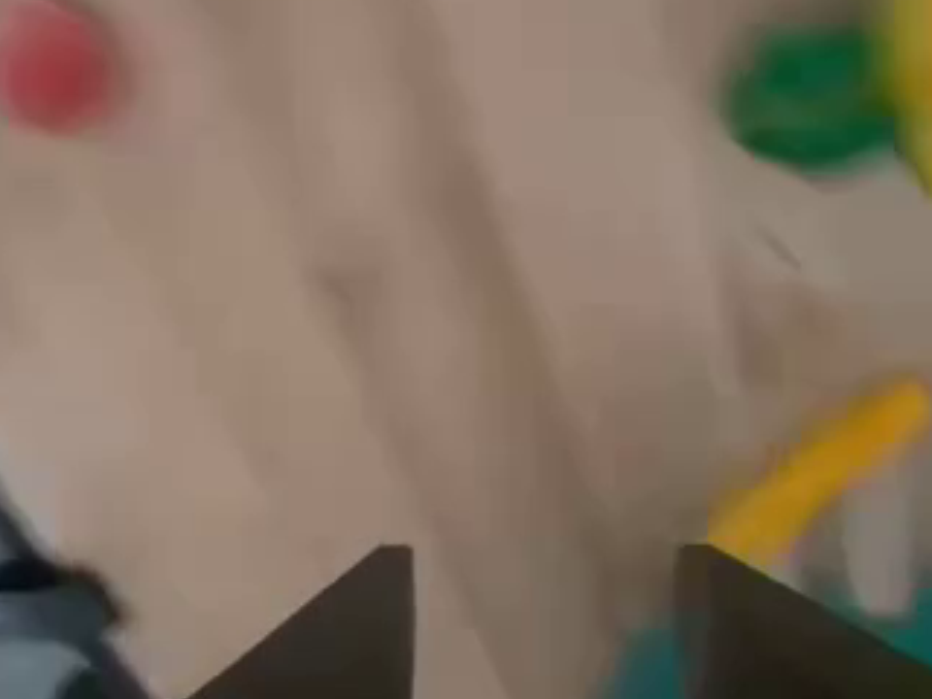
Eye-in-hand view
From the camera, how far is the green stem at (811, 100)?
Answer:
5.5 in.
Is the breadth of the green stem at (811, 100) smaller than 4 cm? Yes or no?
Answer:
Yes.
